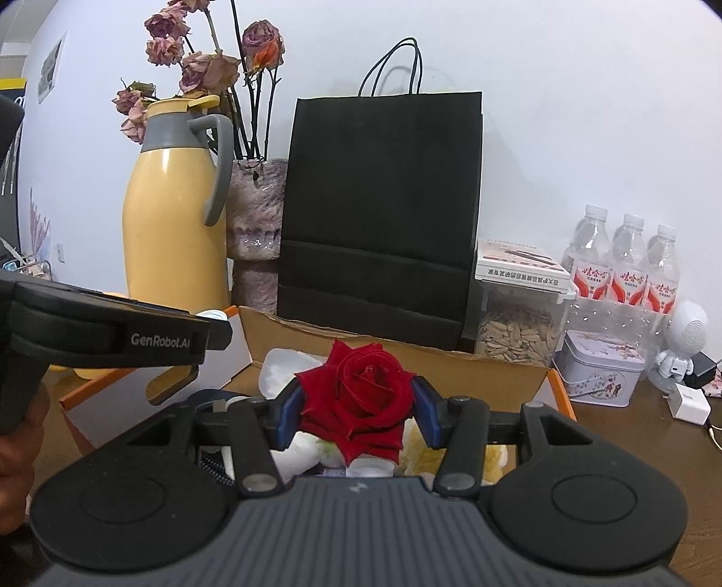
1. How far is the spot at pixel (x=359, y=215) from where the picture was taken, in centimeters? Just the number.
40.1
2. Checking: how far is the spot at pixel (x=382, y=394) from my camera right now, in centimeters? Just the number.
12.3
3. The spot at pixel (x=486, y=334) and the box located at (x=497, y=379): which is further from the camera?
spot at pixel (x=486, y=334)
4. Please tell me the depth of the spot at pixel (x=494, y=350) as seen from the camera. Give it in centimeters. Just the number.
36.7
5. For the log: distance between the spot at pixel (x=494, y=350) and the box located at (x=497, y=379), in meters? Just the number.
0.097
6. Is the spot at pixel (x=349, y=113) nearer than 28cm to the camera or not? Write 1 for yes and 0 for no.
0
